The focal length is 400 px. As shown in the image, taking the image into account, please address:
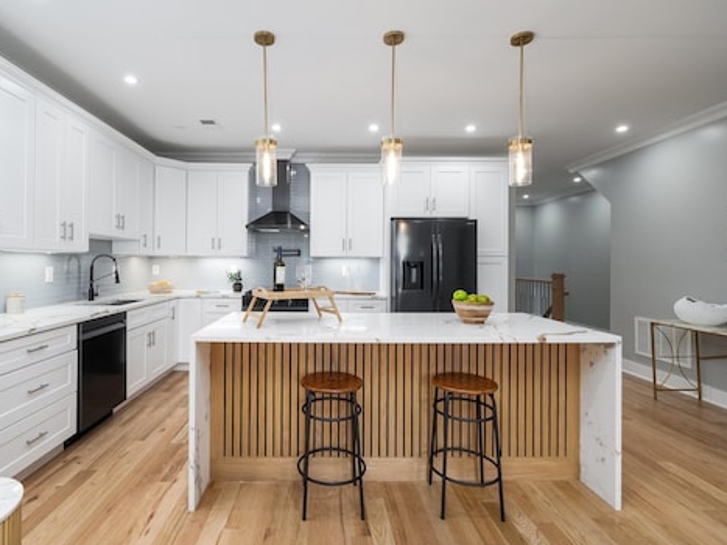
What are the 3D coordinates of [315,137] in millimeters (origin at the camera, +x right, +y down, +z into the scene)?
(-576, -1552, 4556)

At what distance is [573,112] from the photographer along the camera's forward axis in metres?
3.98

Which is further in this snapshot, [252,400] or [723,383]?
[723,383]

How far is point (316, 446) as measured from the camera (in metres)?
2.42

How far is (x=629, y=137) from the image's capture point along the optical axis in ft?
15.9

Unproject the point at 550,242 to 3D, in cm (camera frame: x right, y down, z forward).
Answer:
(406, -69, 934)

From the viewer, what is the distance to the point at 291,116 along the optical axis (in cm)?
384

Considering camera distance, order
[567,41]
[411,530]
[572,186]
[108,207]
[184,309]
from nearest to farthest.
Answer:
[411,530] → [567,41] → [108,207] → [184,309] → [572,186]

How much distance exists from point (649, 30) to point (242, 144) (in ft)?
12.7

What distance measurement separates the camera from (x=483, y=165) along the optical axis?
498cm

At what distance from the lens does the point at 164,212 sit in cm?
465

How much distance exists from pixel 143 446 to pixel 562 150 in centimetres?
549

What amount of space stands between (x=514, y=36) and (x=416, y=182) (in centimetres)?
239

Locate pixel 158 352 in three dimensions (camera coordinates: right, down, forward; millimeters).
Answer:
(-2157, 832, 4054)

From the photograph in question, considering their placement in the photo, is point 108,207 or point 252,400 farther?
point 108,207

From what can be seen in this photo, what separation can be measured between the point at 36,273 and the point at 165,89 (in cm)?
181

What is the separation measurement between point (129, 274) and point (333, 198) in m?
2.56

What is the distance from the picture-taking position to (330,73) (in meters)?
2.98

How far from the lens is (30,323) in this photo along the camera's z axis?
7.64 ft

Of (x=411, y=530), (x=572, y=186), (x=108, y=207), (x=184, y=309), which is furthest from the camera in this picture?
(x=572, y=186)

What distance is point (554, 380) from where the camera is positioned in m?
2.58

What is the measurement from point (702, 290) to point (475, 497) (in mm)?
3439

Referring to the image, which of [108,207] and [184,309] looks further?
[184,309]
